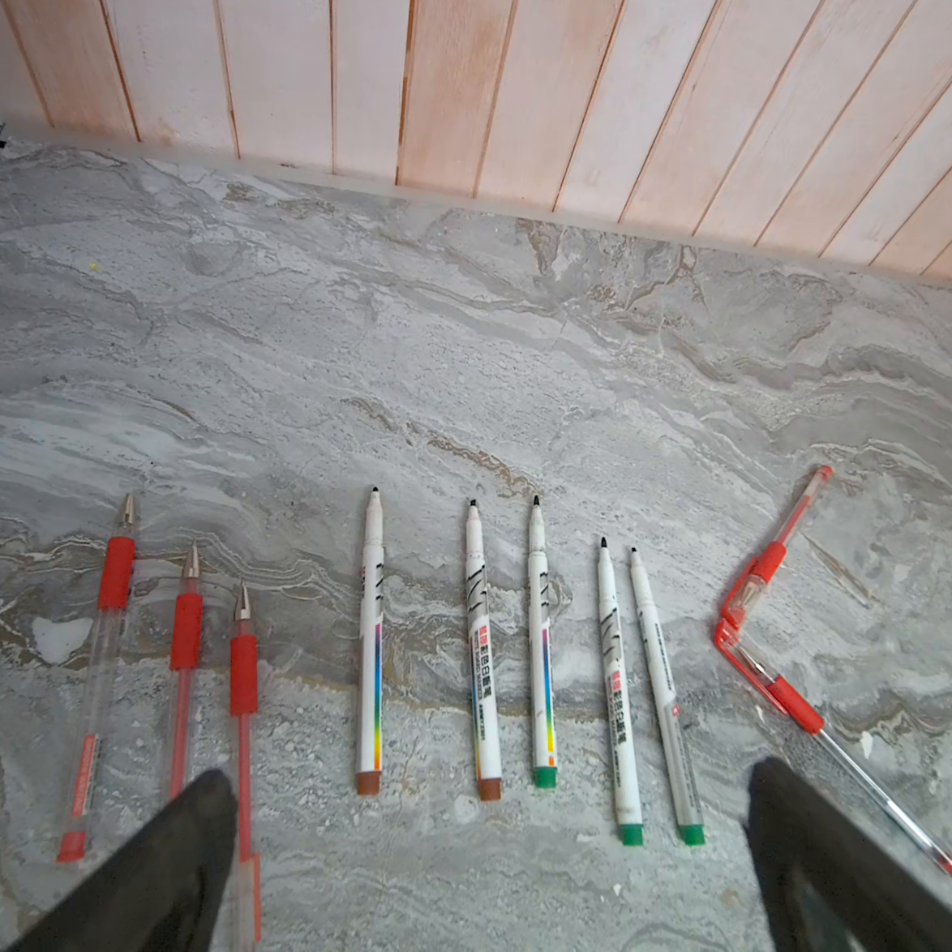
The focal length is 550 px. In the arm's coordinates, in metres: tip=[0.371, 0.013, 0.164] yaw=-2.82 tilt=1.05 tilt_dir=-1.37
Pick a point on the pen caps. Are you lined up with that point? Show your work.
Pen caps: at (734, 645)
Where the gripper would land if lowered straight down: (404, 835)
Error right in the image: about 0.169 m
Error up in the image: about 0.082 m
Image right, in the arm's axes = (cos(yaw), sin(yaw)) = (cos(-2.82), sin(-2.82)) = (-0.949, -0.316)
Image up, in the arm's axes = (-sin(yaw), cos(yaw)) = (0.316, -0.949)
Move = error right * image right + error up * image up = 0.169 * (-0.949, -0.316) + 0.082 * (0.316, -0.949) = (-0.134, -0.131) m
Target = tip + move = (0.371, 0.013) + (-0.134, -0.131) = (0.237, -0.118) m
Distance to move = sqrt((-0.134)^2 + (-0.131)^2) = 0.187 m
Lined up (within 0.02 m)? 0.187 >= 0.02, so no
